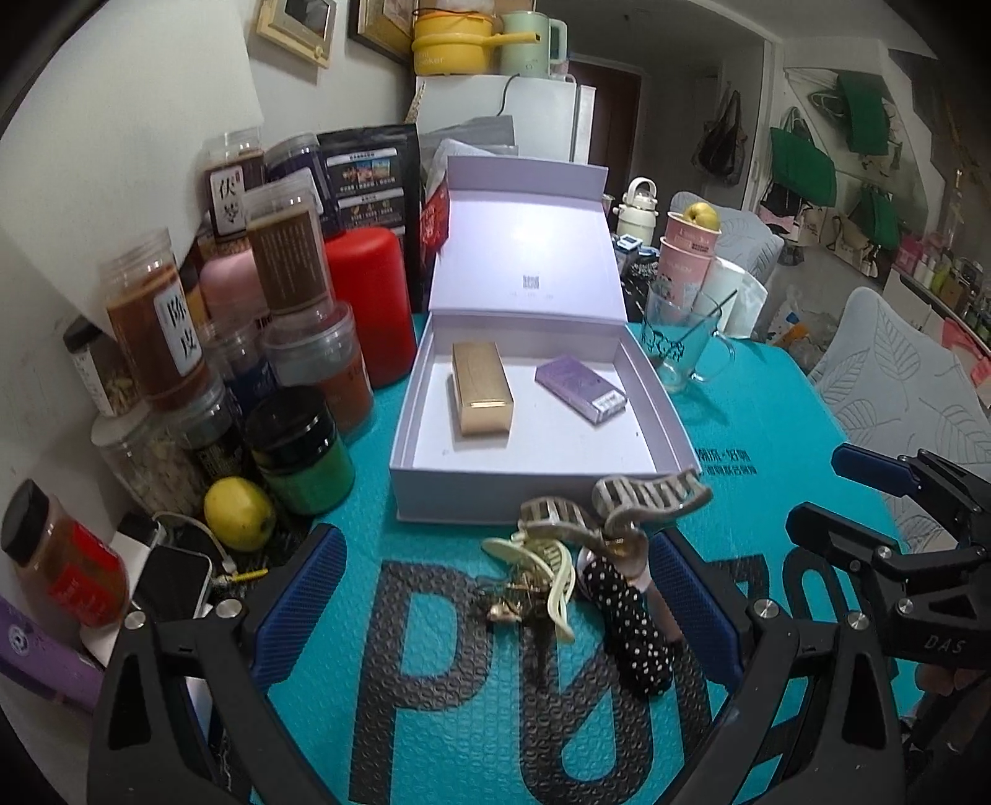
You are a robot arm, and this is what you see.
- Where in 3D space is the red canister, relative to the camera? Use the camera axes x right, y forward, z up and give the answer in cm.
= (-11.2, 32.8, 10.6)
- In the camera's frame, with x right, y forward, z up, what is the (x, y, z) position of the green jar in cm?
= (-12.9, 23.6, -2.7)
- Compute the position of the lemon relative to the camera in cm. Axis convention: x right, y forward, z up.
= (-17.7, 21.6, -6.7)
